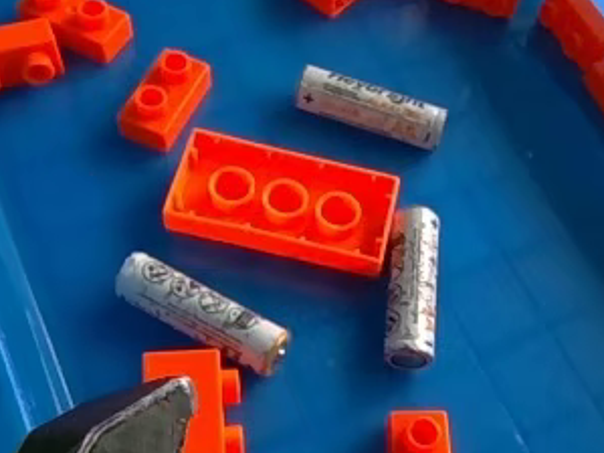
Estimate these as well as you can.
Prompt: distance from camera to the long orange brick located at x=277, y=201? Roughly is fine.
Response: 21 cm.

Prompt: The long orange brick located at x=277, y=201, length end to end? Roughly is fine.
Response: 6 cm.

